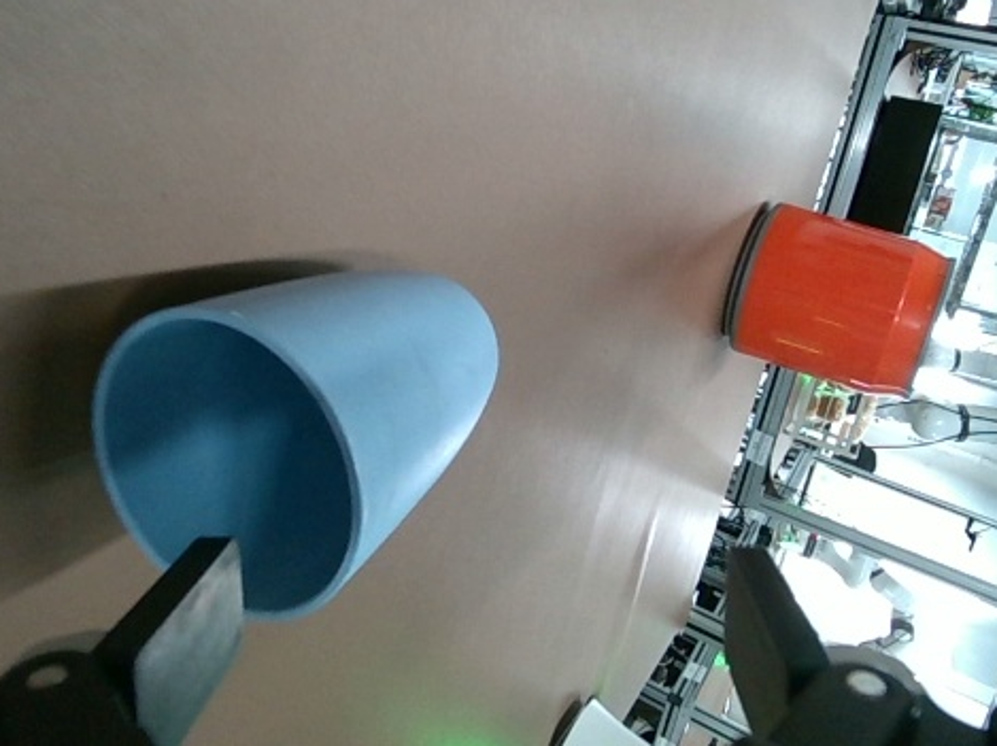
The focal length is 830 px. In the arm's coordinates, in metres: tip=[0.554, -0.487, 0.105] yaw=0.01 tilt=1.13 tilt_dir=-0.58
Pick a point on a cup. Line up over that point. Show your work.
Cup: at (300, 464)
Where the gripper would land: (137, 416)
Error right in the picture ≈ 0.030 m
Error up in the picture ≈ -0.037 m
Picture right, in the arm's axes = (cos(yaw), sin(yaw)) = (cos(0.01), sin(0.01)) = (1.000, 0.010)
Picture up, in the arm's axes = (-sin(yaw), cos(yaw)) = (-0.010, 1.000)
Move = error right × picture right + error up × picture up = 0.030 × (1.000, 0.010) + (-0.037) × (-0.010, 1.000) = (0.030, -0.037) m
Goal = tip + move = (0.554, -0.487) + (0.030, -0.037) = (0.584, -0.524) m
Distance to move = √(0.030² + (-0.037)²) = 0.048 m
Lined up to begin with (within 0.02 m)? 0.048 ≥ 0.02, so no
